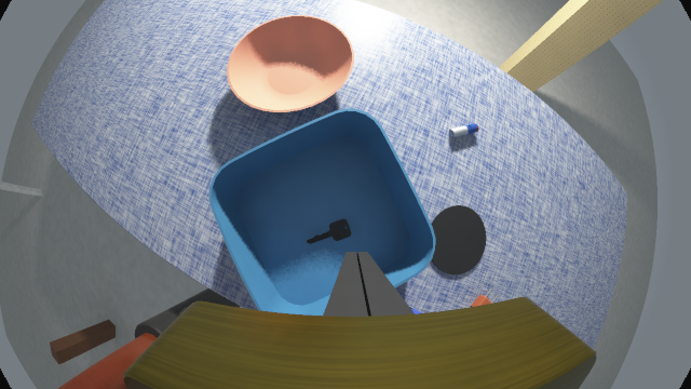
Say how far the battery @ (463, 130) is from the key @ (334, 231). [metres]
0.235 m
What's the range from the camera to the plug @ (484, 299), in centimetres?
28.5 cm
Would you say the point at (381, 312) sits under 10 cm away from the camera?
yes
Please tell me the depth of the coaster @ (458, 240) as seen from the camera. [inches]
12.1 in
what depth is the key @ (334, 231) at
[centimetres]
29.3 cm
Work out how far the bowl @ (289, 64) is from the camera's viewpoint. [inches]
12.6 in
